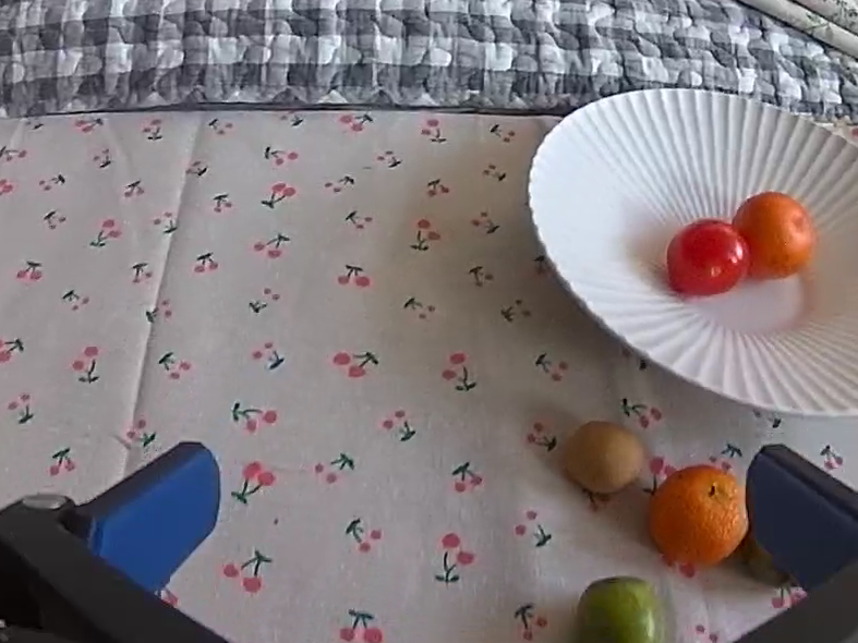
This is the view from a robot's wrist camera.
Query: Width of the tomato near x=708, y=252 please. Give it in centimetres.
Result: roughly 4cm
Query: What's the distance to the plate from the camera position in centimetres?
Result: roughly 34cm
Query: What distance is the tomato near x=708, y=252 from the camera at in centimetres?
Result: roughly 35cm
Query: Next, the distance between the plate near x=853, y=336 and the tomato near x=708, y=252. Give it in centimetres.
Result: roughly 8cm
